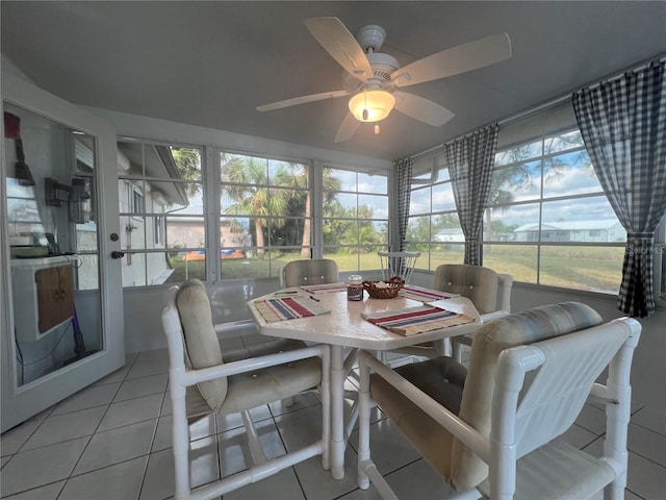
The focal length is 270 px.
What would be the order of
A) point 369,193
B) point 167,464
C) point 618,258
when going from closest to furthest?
point 167,464
point 618,258
point 369,193

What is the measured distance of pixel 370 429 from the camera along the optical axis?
1660 millimetres

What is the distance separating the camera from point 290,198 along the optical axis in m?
3.46

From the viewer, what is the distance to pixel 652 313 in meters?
1.85

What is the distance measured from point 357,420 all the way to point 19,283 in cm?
239

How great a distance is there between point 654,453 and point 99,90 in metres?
4.41

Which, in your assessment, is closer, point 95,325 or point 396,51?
point 396,51

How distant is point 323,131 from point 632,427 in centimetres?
339

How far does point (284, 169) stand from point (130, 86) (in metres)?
1.65

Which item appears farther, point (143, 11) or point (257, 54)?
point (257, 54)

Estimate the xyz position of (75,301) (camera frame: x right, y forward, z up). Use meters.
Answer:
(-2.09, 2.20, -0.42)

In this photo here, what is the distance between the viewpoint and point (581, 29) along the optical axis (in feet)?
5.10

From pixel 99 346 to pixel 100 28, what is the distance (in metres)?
2.30

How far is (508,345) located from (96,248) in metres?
2.93

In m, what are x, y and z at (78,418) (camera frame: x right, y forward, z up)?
(-1.65, 1.75, -1.09)

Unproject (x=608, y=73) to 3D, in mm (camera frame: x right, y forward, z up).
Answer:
(1979, 1942, 1268)

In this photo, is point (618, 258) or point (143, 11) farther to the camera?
point (618, 258)

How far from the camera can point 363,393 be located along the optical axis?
1.17 metres

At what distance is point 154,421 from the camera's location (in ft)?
5.64

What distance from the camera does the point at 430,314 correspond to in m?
1.30

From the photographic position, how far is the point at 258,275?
3.29 m

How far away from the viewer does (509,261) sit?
2.81 m

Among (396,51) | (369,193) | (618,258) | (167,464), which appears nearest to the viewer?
(167,464)
